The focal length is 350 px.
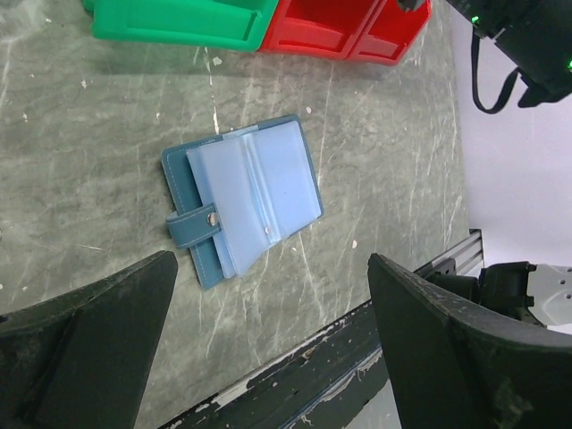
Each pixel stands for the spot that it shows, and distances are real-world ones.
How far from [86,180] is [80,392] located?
15.3 cm

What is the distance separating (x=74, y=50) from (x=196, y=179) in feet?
0.33

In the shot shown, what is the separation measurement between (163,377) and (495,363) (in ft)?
0.74

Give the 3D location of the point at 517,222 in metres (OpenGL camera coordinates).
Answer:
(0.478, -0.012, -0.711)

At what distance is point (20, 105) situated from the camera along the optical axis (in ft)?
0.60

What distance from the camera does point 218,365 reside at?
0.27 m

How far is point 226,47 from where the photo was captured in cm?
24.7

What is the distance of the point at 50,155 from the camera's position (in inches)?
7.59

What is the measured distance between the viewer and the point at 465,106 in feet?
2.42

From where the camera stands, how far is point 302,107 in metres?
0.35

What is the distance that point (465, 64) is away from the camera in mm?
725

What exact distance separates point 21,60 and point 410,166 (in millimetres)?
472

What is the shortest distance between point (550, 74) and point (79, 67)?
280 mm

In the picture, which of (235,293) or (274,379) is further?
(274,379)

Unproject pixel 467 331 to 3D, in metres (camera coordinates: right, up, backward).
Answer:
(0.040, -0.025, -0.075)

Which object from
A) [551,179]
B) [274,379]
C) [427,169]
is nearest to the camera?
[274,379]

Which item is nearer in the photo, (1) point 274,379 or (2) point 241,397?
(2) point 241,397

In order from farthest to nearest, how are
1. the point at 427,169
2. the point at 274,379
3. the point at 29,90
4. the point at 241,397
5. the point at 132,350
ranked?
the point at 427,169 → the point at 274,379 → the point at 241,397 → the point at 29,90 → the point at 132,350

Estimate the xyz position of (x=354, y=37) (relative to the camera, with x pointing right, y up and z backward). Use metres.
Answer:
(0.066, 0.172, -0.332)

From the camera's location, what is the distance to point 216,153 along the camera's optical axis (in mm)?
242

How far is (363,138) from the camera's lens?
0.43m

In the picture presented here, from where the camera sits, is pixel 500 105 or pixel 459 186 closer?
pixel 500 105

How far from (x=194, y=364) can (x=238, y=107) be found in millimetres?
203
